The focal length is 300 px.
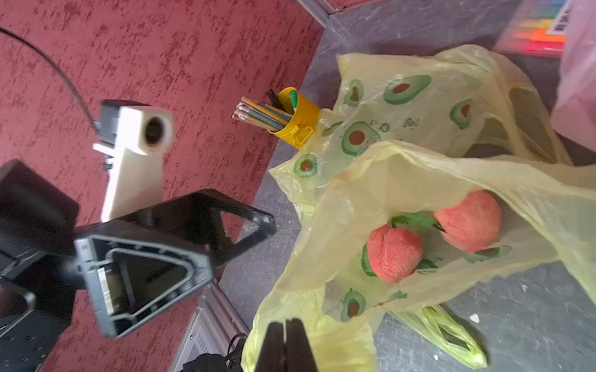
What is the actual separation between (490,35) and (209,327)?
0.763 metres

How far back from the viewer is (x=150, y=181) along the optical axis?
22.6cm

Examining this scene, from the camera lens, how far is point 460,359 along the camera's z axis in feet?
1.122

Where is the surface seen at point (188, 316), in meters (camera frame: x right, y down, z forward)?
(-0.289, 0.318, 0.770)

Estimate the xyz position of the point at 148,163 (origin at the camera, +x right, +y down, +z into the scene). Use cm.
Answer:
(-11.6, -1.7, 22.0)

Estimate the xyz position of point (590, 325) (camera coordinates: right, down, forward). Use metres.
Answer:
(0.265, 0.118, 0.294)

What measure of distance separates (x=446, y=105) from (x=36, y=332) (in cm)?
49.9

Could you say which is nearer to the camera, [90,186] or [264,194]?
[90,186]

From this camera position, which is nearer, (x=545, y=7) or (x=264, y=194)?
(x=545, y=7)

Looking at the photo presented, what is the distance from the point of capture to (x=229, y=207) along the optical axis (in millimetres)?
245

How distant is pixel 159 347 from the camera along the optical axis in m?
0.739

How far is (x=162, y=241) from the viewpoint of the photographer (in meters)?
0.169

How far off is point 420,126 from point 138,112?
37.7cm

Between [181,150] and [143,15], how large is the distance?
26.2cm

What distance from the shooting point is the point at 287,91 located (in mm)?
581

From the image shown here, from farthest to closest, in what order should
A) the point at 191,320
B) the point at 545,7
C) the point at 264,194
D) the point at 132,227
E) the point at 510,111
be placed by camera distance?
the point at 191,320, the point at 264,194, the point at 545,7, the point at 510,111, the point at 132,227

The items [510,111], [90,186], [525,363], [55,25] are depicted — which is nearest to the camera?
[525,363]

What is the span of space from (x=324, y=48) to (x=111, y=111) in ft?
2.061

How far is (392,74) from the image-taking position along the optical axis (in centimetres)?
44.8

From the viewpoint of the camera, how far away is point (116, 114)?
0.650 ft

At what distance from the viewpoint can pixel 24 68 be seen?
1.510 feet

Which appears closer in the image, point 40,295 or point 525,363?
point 40,295

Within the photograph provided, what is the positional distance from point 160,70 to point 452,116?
541 mm
